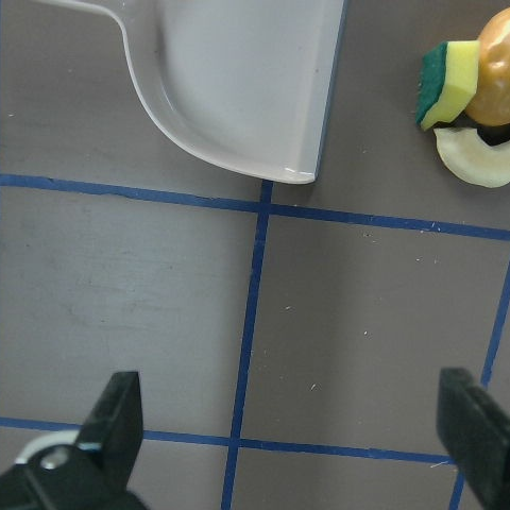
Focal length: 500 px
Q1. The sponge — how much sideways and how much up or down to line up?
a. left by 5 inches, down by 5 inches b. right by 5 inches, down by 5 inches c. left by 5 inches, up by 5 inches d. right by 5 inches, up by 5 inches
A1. d

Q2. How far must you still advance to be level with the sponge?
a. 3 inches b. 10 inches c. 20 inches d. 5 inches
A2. b

